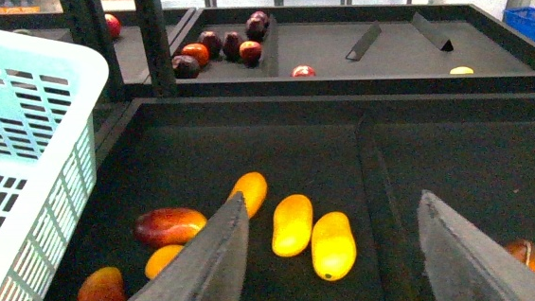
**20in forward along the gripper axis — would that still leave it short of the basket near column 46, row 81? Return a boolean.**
False

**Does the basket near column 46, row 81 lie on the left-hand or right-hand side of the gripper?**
Left.

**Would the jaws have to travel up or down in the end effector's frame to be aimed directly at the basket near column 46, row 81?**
Down.

